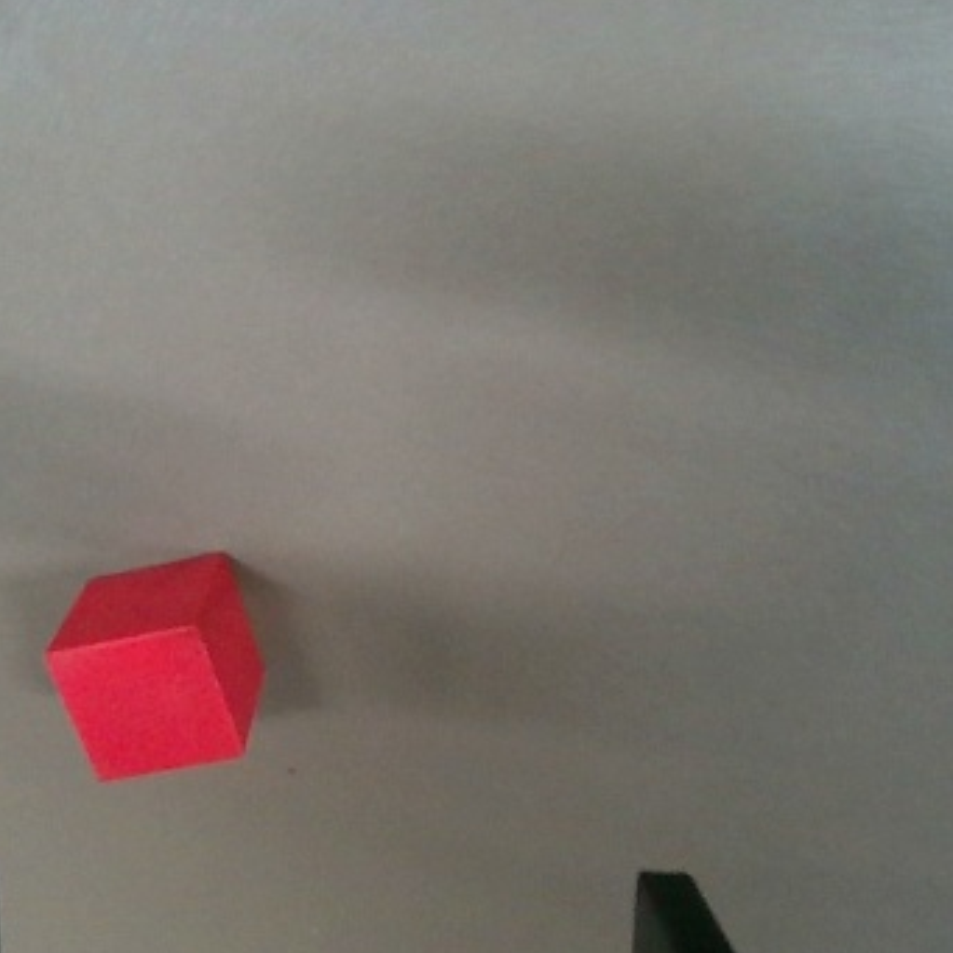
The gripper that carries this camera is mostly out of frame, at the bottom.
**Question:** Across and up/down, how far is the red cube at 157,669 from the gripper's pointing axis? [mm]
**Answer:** Move the gripper 36 millimetres to the left and 29 millimetres up.

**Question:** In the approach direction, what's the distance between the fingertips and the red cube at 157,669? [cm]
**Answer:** 5.8 centimetres from the fingertips.

